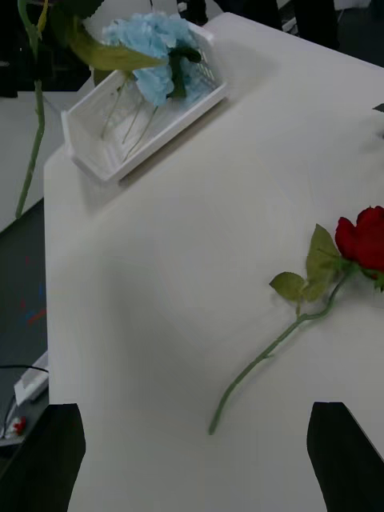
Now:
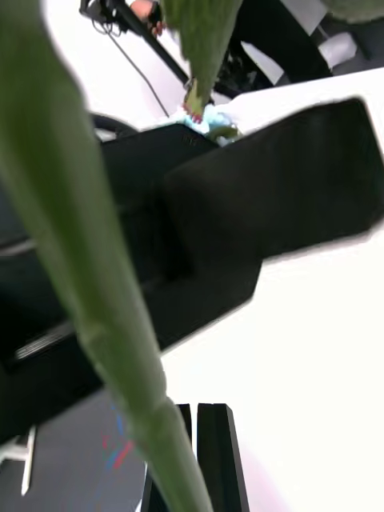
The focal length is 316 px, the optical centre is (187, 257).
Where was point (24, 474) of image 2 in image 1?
out of view
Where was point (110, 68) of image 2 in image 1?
out of view
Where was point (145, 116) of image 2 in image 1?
out of view
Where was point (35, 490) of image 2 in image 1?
out of view
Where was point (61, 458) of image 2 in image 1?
out of view
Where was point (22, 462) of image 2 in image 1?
out of view
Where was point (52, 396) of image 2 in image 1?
out of view
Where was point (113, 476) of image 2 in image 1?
[23, 332]
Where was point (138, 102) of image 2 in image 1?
out of view
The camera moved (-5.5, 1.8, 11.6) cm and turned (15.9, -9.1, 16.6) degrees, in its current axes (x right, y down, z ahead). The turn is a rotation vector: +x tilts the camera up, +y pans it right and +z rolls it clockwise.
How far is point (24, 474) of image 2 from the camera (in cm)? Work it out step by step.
Same point in image 1: out of view, so can't triangulate
Estimated depth ≈ 238.8 cm
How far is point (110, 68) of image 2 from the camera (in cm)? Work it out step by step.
Same point in image 1: out of view, so can't triangulate
Estimated depth ≈ 194.4 cm
